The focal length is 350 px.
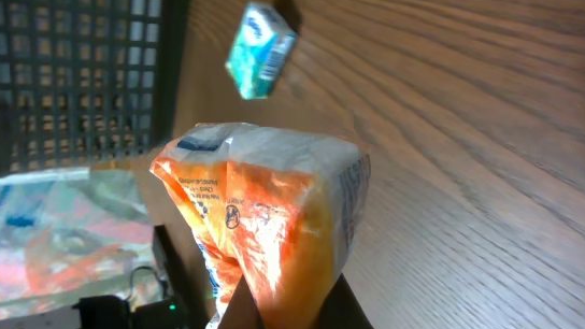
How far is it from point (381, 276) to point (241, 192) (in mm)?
194

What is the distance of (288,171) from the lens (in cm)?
7.0

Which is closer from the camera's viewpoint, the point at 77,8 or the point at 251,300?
the point at 251,300

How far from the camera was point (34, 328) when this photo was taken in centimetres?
42.8

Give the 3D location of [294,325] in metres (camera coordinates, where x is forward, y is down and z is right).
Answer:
(0.072, 0.033, 0.000)

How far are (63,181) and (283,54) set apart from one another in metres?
0.86

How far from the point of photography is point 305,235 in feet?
0.22

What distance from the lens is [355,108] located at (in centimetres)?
25.2

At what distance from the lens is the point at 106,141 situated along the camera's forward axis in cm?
54.6

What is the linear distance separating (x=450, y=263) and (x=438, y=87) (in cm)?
10.0

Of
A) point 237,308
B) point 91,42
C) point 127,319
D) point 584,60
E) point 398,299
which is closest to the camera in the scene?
point 237,308

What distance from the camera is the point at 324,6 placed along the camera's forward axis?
0.898 feet

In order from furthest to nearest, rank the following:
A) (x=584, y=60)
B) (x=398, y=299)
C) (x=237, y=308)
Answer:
(x=398, y=299) → (x=584, y=60) → (x=237, y=308)

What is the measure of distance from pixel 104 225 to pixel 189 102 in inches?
27.44

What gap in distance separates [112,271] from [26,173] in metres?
0.73

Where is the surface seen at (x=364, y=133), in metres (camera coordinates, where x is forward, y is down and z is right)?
(0.247, -0.022, 0.050)

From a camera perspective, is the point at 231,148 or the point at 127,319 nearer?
the point at 231,148

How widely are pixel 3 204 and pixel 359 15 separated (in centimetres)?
100.2

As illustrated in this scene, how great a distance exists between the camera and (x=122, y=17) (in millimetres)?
473

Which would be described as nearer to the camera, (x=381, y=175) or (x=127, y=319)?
(x=381, y=175)

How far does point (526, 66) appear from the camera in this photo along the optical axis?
163 mm

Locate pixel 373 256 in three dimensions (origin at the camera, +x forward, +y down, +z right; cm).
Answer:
(24.4, 6.4, 5.6)

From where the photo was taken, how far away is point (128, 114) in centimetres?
54.5
